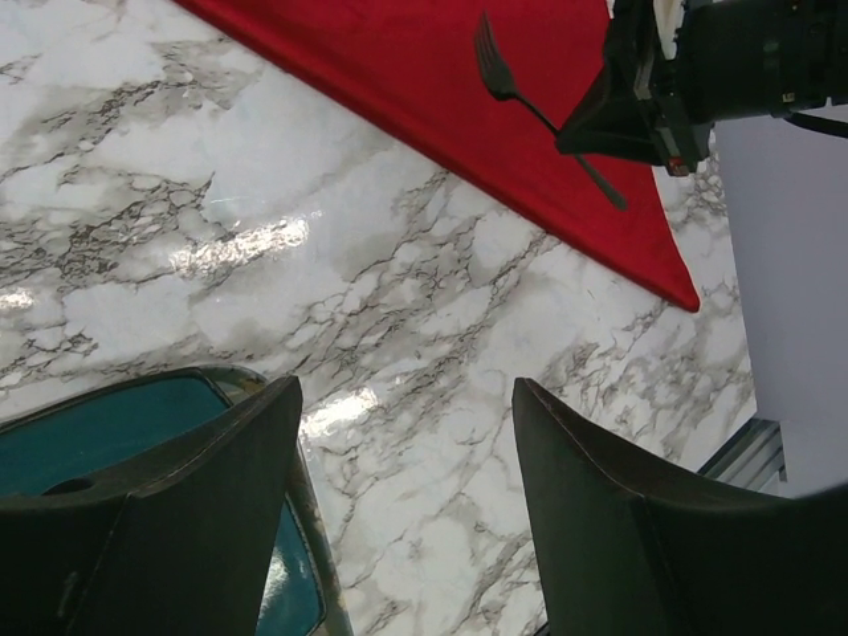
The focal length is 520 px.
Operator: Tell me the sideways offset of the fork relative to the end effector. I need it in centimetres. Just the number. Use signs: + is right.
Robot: +4.9
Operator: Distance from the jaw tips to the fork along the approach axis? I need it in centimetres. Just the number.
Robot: 24.6
